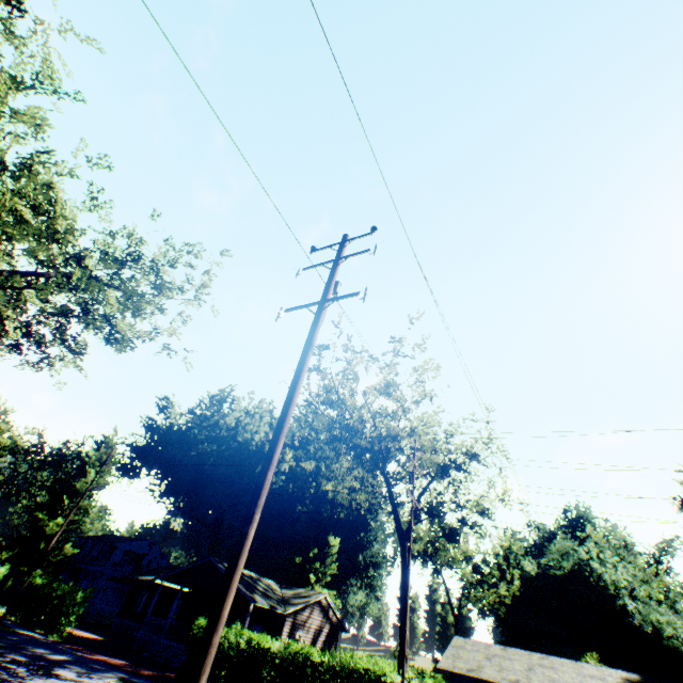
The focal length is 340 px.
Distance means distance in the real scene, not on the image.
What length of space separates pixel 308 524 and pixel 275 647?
39.8 meters

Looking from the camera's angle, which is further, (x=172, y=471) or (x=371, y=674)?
(x=172, y=471)

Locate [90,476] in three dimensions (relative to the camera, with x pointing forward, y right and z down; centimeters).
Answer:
(4119, -3031, 1628)

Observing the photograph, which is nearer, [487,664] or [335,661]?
[335,661]

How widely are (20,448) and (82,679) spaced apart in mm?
52366

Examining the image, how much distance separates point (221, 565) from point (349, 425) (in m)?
15.5

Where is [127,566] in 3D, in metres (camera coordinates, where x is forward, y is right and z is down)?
(52.81, -33.09, 34.74)

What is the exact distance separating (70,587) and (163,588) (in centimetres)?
1252

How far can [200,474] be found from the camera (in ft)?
170

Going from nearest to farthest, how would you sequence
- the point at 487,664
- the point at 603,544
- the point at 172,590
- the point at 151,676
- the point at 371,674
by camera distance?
the point at 371,674
the point at 151,676
the point at 487,664
the point at 172,590
the point at 603,544

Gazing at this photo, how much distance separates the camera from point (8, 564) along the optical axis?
110ft

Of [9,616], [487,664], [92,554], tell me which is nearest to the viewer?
[487,664]

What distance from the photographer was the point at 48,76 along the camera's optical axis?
13.2m

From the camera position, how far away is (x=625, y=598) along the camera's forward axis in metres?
41.0

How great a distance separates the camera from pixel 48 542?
36969 mm

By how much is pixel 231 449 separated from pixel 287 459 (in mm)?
11380

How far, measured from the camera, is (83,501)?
4003 cm

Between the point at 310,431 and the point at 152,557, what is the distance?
32.5 metres

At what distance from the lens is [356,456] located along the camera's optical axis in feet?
117

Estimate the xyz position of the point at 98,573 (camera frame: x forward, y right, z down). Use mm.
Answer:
(49875, -35458, 33899)

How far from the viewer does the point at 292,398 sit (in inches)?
247

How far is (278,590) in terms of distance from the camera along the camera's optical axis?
105ft

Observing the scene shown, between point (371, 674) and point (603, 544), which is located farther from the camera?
point (603, 544)
